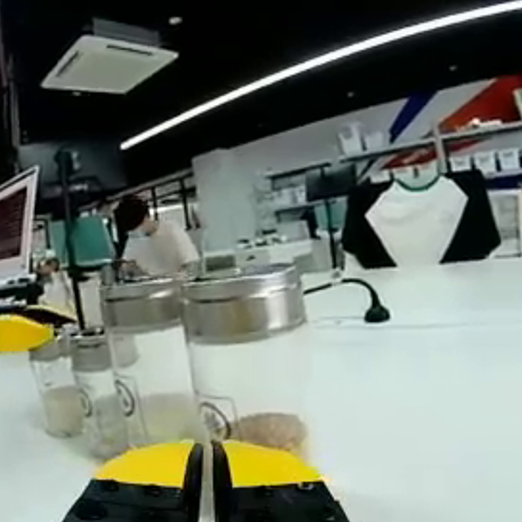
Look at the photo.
**Would the silver lid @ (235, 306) be narrow enough for fingers opened to 1 centimeter?
a) Yes
b) No**
b) No

**The shorter bottle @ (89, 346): which way does the silver lid have to move to get there, right or left?
a) left
b) right**
a) left

**When the silver lid is moved over to the shorter bottle, does it end up farther from the camera or closer to it?
a) closer
b) farther**
b) farther

